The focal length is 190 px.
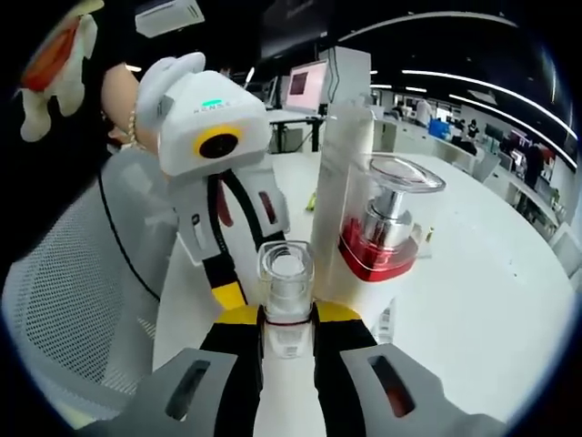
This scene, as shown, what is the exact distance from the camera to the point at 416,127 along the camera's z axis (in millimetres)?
2578

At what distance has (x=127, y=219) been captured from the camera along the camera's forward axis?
24.1cm

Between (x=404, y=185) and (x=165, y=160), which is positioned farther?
(x=165, y=160)

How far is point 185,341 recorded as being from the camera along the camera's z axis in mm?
151

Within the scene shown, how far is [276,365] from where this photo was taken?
140 millimetres

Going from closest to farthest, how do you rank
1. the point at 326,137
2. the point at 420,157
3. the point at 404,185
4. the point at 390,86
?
1. the point at 404,185
2. the point at 326,137
3. the point at 420,157
4. the point at 390,86

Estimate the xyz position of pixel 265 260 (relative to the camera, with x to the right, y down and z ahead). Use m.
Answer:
(-0.011, 0.021, 0.097)

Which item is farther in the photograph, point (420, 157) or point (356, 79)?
point (356, 79)

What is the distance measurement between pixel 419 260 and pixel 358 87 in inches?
185.47

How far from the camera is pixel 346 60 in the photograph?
10.250ft

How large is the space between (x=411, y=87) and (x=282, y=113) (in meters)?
5.328

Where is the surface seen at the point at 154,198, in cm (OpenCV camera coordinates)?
(-25.8, -4.1, 30.7)

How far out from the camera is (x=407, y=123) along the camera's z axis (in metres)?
2.948

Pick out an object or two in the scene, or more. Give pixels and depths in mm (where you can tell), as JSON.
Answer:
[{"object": "lit monitor", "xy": [298, 84], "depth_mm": 746}, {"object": "thin red band", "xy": [288, 324]}, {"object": "wide white counter", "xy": [473, 300]}, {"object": "grey mesh chair", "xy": [68, 300]}]

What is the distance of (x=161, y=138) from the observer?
3.19 inches

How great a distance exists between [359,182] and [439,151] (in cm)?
276.5

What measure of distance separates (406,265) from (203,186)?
14.1 centimetres

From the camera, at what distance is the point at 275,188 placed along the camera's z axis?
0.152 metres
